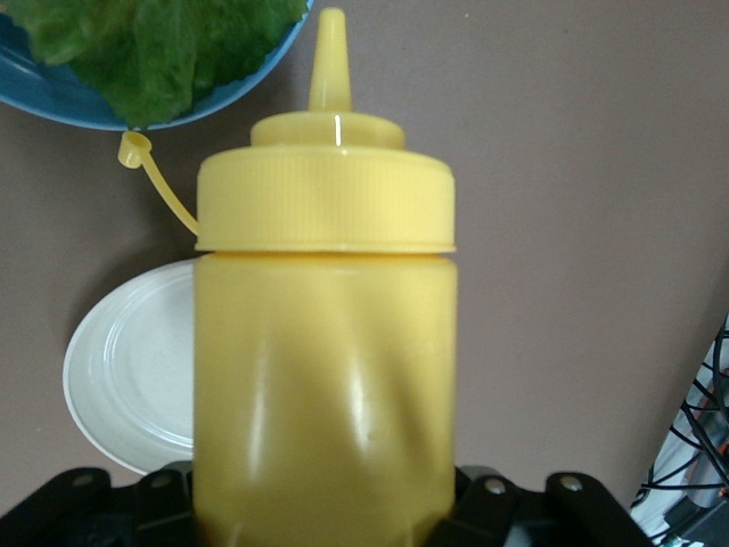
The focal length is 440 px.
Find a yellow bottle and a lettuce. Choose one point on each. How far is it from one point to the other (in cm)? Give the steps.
Yellow bottle: pixel (325, 284), depth ≈ 7.5 cm
Lettuce: pixel (153, 56), depth ≈ 19.4 cm
Gap in the image plane ≈ 13.2 cm
Depth gap = 19.4 - 7.5 = 11.9 cm
Distance = sqrt(gap in the image plane^2 + depth gap^2) = sqrt(13.2^2 + 11.9^2) = 17.8 cm
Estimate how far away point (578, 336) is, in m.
0.394
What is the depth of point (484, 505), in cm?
10.2
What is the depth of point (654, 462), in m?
0.540
